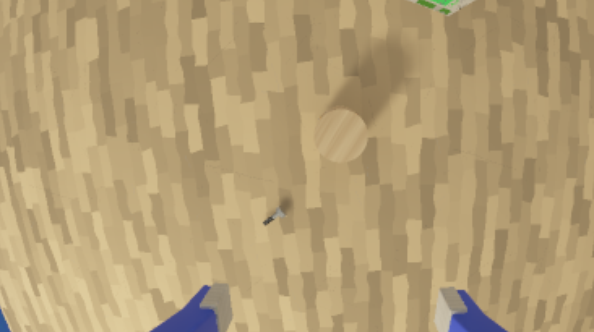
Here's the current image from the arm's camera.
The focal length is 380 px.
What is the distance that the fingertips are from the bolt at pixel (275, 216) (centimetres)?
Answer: 17.0 cm
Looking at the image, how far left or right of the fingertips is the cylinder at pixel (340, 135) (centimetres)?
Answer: 0.2 cm to the right
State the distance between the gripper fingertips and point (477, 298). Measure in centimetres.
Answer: 23.9 cm
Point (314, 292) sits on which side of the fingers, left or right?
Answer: Left
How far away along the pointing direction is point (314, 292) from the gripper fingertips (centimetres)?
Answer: 17.1 cm
